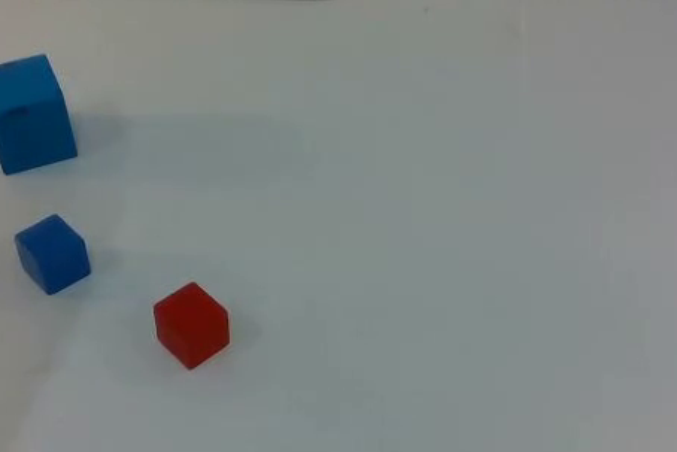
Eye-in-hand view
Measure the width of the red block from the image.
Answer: 3.9 centimetres
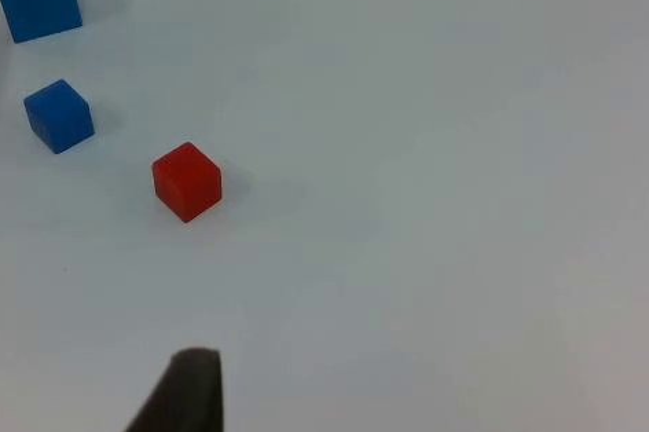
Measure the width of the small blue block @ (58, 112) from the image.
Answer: 3.9 centimetres
